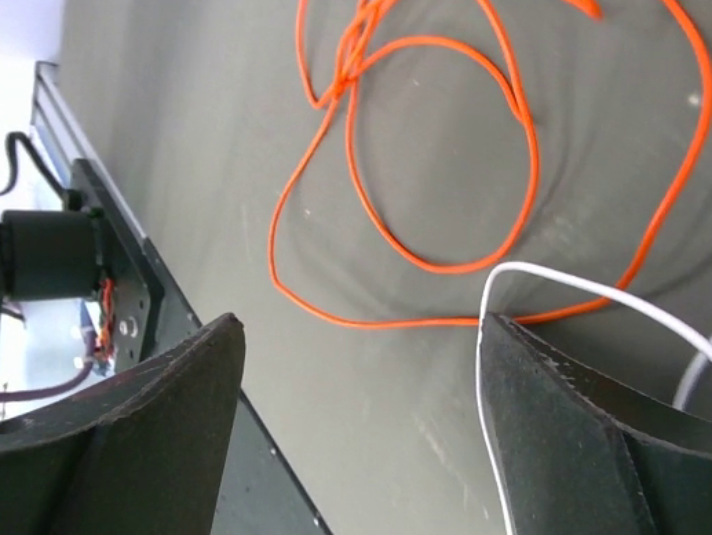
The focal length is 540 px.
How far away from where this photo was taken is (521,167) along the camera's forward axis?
0.464 feet

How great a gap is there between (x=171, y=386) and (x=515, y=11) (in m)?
0.124

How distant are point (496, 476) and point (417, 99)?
0.115 m

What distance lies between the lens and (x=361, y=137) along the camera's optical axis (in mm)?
190

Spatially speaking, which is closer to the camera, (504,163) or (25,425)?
(25,425)

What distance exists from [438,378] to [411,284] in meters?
0.031

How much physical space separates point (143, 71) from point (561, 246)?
0.313 meters

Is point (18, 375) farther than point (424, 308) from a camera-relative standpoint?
Yes

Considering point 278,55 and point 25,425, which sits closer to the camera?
point 25,425

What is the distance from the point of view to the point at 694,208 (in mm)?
110

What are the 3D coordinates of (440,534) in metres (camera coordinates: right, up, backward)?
(0.027, -0.085, -0.172)

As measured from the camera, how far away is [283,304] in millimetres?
235

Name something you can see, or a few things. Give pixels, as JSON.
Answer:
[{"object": "orange cable", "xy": [274, 235]}, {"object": "white cable", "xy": [585, 288]}]

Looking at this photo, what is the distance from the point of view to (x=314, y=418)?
0.728 feet

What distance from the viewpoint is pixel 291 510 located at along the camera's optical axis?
0.237 metres

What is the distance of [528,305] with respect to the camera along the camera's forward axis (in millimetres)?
143

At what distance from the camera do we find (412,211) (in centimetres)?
17.3

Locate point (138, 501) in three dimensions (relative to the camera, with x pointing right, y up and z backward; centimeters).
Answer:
(-3.2, -3.4, -8.1)
